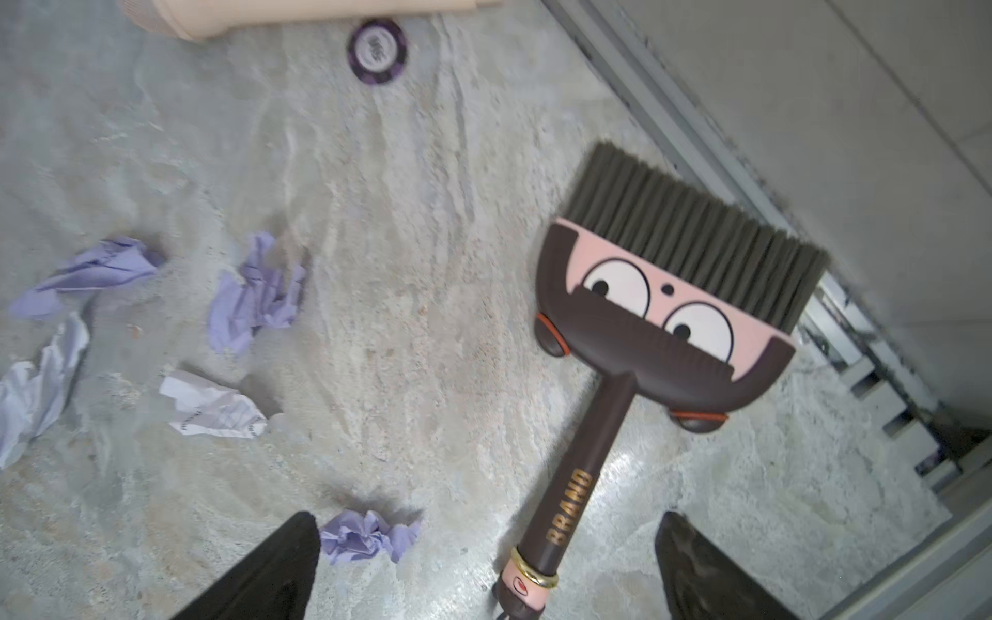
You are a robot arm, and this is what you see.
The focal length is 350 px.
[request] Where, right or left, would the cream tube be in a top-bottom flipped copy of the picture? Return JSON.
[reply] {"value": "left"}
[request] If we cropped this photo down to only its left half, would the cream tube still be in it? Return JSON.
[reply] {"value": "yes"}
